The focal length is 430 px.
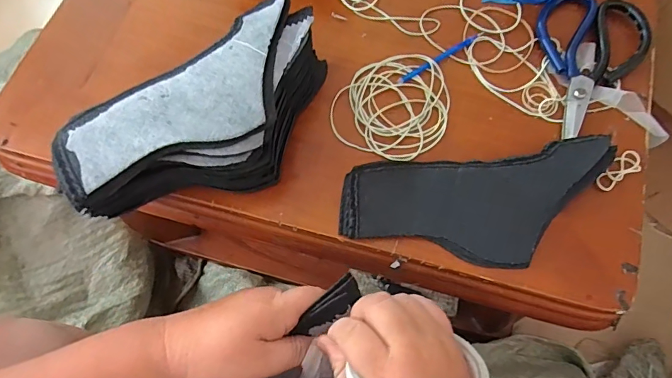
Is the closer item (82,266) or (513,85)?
(513,85)

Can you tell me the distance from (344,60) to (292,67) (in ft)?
0.266

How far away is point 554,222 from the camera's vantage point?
37.3 cm

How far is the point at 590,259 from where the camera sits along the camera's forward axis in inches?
14.09

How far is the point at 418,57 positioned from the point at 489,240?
199 millimetres

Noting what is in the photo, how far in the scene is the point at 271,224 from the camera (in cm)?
38.7

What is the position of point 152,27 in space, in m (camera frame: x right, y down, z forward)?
(-0.195, -0.172, 0.476)

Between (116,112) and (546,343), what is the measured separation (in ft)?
2.064

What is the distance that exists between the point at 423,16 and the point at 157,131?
296 mm

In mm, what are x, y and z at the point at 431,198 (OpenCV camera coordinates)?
(83, 8, 372)

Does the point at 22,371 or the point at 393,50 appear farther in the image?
the point at 393,50

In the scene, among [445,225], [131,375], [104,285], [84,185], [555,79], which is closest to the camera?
[131,375]

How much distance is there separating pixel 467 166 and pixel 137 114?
0.912 ft

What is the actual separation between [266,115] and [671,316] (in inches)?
32.02

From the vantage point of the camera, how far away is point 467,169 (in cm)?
38.4

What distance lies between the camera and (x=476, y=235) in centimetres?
36.1

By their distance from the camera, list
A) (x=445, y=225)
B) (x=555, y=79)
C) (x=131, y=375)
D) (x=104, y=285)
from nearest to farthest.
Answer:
(x=131, y=375) < (x=445, y=225) < (x=555, y=79) < (x=104, y=285)

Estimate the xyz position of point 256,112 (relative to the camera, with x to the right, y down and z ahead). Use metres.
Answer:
(-0.062, -0.060, 0.347)

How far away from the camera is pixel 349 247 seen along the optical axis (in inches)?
14.90

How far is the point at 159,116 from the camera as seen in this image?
34.3 centimetres

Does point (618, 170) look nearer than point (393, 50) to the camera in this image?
Yes

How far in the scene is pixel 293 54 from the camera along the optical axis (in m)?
0.376

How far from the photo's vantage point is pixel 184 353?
0.272m
